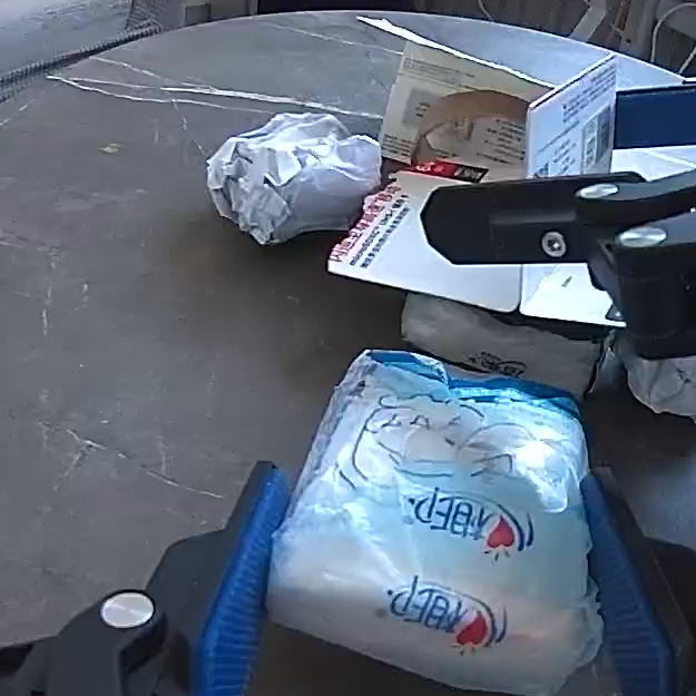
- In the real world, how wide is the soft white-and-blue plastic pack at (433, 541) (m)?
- Approx. 0.05 m
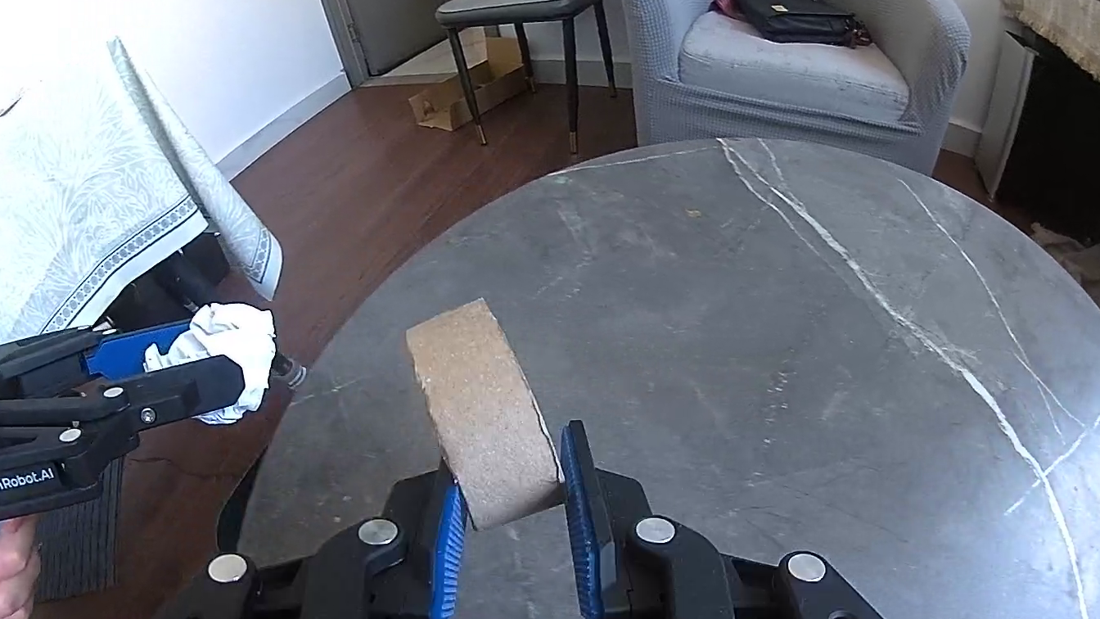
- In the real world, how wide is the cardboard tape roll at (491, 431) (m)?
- Approx. 0.02 m
